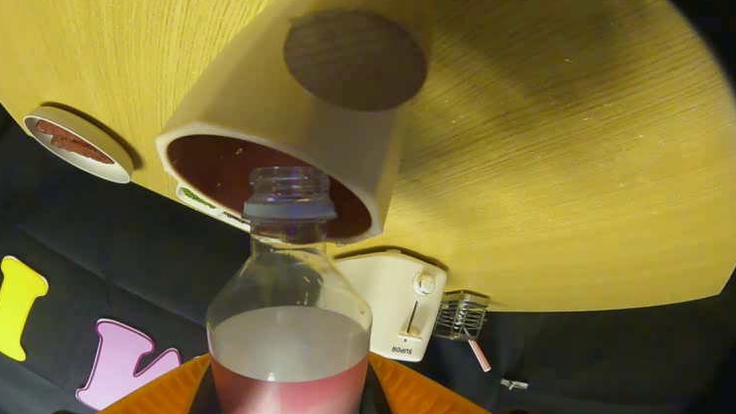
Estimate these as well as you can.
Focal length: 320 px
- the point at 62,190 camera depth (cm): 48.1
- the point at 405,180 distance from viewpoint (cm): 32.4
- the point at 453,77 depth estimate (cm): 20.2
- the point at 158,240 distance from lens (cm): 56.7
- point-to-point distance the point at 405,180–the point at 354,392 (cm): 25.0
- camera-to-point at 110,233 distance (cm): 52.0
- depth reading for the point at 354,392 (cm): 10.2
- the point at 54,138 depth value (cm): 31.0
